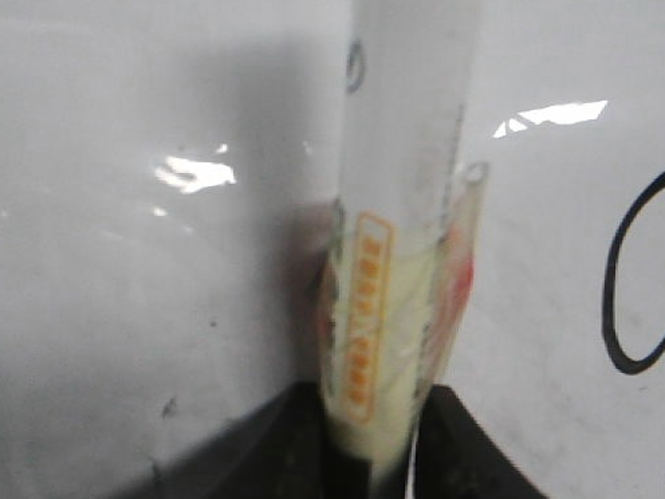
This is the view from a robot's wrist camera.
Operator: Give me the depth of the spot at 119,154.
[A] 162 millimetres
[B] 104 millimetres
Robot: [B] 104 millimetres
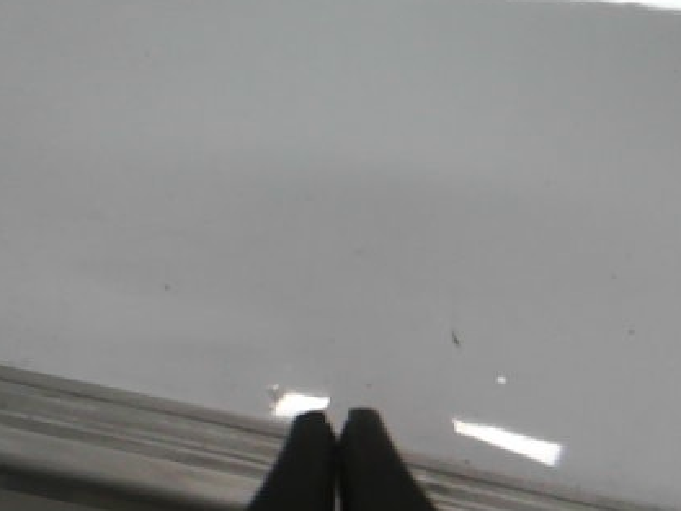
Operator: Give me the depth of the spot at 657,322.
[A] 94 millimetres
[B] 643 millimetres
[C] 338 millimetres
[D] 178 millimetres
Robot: [D] 178 millimetres
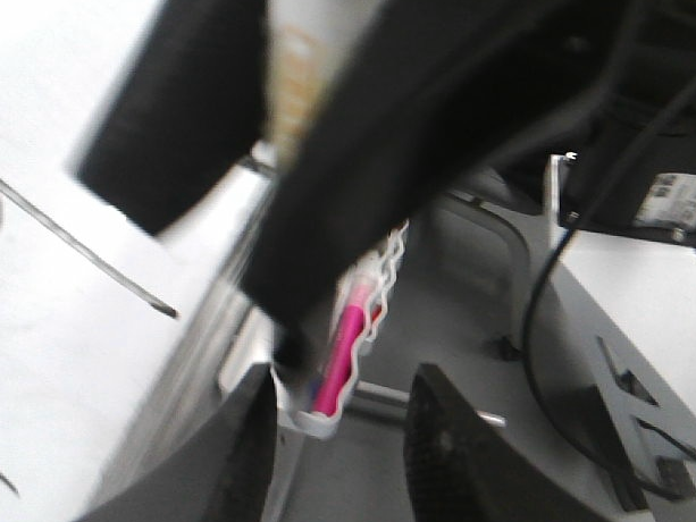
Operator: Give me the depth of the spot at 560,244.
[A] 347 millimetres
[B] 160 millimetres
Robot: [A] 347 millimetres
